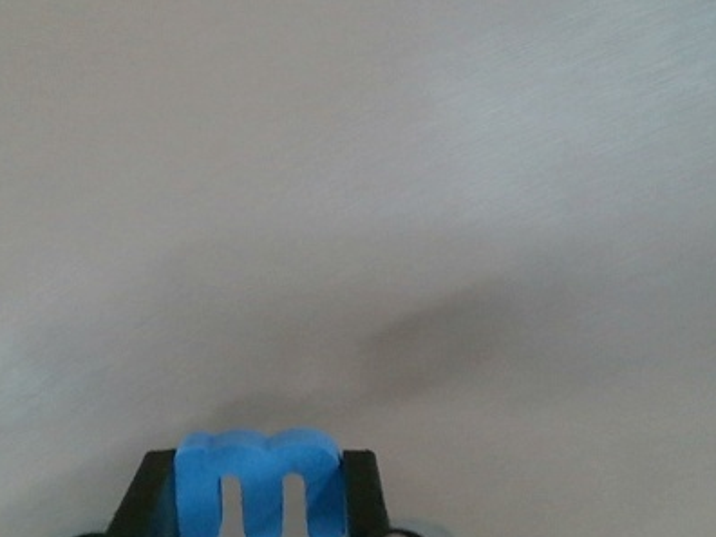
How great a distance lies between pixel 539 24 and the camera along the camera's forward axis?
0.210m

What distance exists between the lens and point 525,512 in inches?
8.66

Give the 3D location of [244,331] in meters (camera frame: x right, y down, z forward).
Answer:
(-0.036, 0.020, 0.224)

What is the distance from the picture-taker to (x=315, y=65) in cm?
21.6

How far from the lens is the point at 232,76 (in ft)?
0.716

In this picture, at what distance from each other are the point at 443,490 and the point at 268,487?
0.296 feet

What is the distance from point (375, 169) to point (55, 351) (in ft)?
0.403

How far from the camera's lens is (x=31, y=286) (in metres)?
0.229

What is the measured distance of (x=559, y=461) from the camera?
21.8 cm

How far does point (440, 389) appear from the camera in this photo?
0.220 metres

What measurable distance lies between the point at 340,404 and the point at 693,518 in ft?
0.356

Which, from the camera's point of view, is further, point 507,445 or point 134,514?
point 507,445

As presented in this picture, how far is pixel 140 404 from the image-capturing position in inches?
8.98

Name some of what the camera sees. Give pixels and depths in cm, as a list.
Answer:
- blue letter [257,489]: 14.7 cm

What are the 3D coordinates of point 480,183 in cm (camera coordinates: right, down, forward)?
(3.7, -2.6, 21.4)

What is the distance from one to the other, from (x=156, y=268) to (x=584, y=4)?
0.510 feet

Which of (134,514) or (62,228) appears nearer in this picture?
(134,514)
